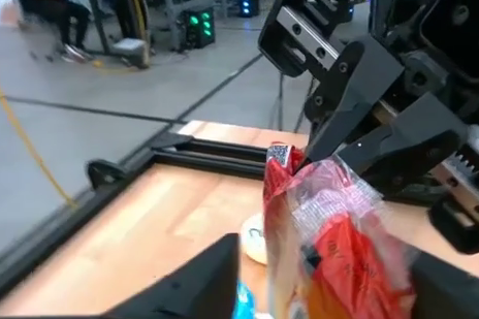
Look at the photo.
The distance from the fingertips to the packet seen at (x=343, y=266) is 1.0 inches.
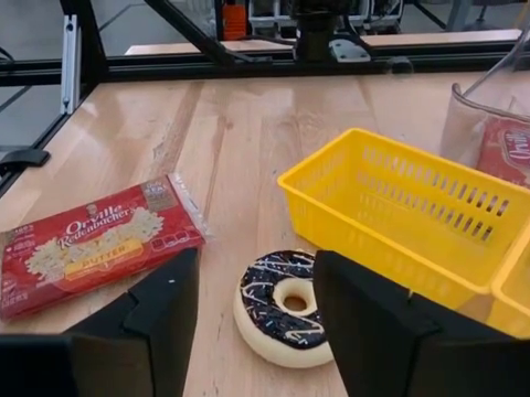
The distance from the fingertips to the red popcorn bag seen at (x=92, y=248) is 8.7 inches.
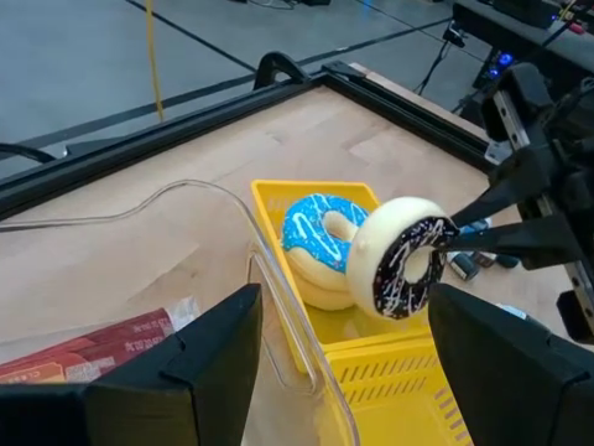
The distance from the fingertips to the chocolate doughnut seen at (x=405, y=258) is 4.9 inches.
